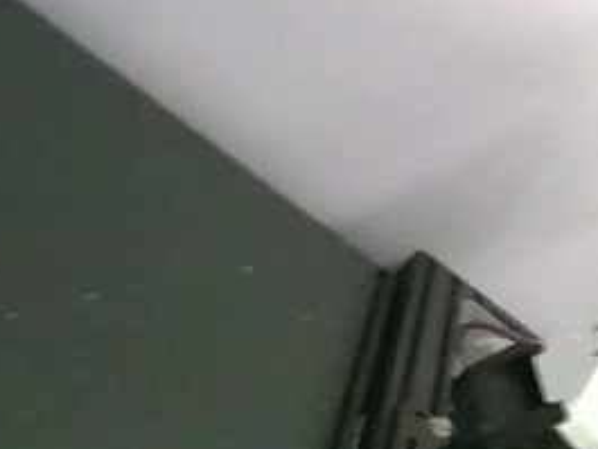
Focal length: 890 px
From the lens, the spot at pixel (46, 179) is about 613 mm away.
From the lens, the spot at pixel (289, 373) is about 623 mm away.
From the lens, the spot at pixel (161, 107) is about 751 mm away.
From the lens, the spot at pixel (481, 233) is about 808 mm away.
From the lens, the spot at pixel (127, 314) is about 573 mm away.
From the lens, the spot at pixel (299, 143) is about 791 mm away.
